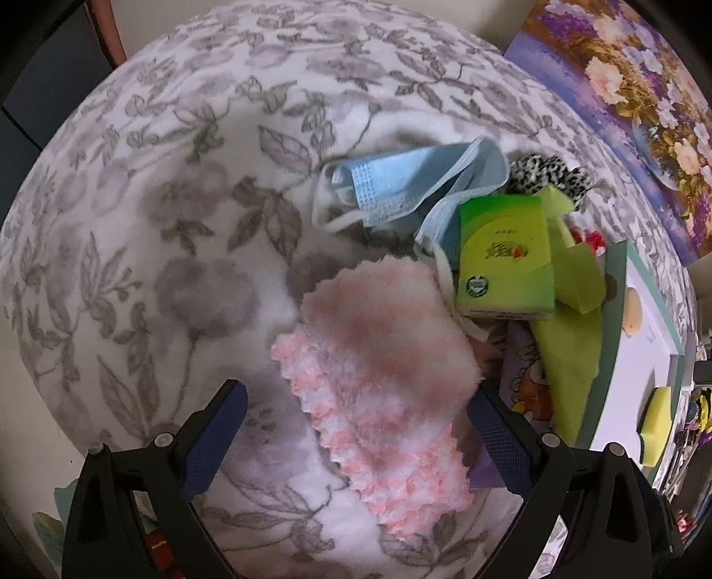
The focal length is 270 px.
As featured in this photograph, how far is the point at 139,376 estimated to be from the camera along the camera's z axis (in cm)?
12.5

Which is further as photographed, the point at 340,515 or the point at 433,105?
the point at 433,105

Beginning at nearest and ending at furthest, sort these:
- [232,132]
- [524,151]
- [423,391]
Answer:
1. [423,391]
2. [232,132]
3. [524,151]

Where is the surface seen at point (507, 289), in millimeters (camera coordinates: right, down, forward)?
(69, -7, 111)

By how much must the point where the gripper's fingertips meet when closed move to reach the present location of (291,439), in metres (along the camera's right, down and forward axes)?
(-0.034, 0.038, 0.002)

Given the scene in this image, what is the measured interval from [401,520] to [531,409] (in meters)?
0.102

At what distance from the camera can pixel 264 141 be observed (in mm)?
158

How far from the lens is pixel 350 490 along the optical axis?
5.18 inches

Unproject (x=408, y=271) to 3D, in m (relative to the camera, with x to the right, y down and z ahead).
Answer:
(0.024, -0.016, 0.121)

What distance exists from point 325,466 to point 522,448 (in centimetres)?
10.7

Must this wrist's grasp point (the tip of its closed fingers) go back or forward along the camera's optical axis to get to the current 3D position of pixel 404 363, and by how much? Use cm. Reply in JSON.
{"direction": "back", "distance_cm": 2.9}

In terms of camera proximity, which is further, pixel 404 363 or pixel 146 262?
pixel 146 262

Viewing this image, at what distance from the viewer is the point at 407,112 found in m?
0.164

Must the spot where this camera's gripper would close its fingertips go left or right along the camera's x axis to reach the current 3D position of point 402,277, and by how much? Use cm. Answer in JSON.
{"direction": "right", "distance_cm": 2.1}

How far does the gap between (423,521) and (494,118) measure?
34.2 cm

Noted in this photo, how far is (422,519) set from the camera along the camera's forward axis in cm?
13.0

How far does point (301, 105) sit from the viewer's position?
15.9 cm

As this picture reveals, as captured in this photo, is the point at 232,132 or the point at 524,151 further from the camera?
the point at 524,151

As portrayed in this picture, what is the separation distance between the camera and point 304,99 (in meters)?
0.157

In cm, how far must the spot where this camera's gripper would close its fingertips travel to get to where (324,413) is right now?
2.8

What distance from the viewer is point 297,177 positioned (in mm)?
157

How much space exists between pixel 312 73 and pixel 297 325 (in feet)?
0.727

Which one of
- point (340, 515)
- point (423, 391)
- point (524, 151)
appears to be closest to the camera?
point (423, 391)

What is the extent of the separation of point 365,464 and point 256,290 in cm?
11.2

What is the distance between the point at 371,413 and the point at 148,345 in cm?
13.5

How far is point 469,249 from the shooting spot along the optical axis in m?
0.126

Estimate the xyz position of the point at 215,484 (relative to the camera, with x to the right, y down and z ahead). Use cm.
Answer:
(-8.3, 10.6, 12.1)
